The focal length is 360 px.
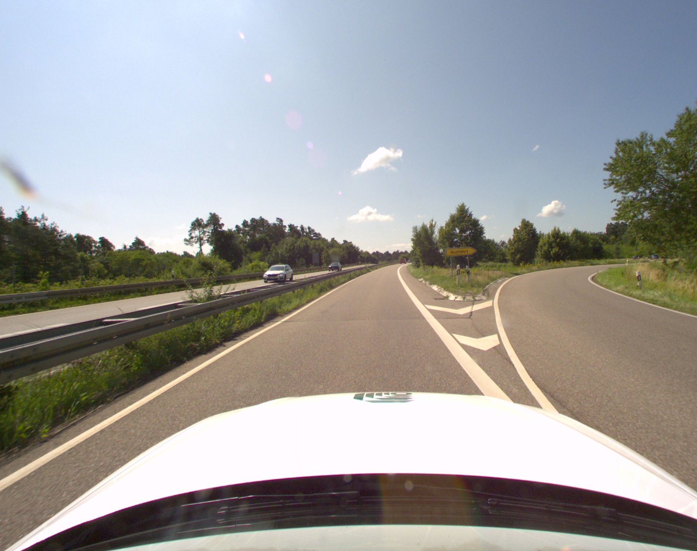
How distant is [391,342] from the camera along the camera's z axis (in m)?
6.88

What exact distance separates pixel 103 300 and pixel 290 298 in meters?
10.8

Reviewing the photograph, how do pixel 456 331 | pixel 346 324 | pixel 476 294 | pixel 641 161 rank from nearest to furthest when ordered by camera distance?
pixel 456 331 < pixel 346 324 < pixel 476 294 < pixel 641 161

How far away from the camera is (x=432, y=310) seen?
1074 centimetres

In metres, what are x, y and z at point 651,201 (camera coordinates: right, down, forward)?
(27.59, -6.67, 29.87)

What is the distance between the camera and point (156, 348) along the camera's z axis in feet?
19.8

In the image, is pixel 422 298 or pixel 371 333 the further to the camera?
pixel 422 298

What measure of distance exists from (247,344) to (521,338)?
5.35m

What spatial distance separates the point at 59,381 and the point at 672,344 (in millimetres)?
9091

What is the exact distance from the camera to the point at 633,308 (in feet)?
33.0

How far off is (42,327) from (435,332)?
11.1m

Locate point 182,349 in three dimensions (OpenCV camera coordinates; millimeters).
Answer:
(-2780, 1220, 6394)

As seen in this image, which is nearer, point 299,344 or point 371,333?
point 299,344

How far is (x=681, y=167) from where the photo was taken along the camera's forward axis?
31139 mm

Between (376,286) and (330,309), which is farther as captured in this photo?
(376,286)

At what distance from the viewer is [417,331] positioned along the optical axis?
7.83 m

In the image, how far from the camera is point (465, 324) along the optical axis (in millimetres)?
8340

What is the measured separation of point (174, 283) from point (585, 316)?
73.2ft

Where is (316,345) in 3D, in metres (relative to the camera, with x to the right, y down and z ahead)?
(-0.56, 1.27, 6.79)

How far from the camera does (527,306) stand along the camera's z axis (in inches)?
435

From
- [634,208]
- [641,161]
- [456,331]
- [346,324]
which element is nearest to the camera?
[456,331]

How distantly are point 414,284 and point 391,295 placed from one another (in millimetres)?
6276

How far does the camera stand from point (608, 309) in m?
10.0
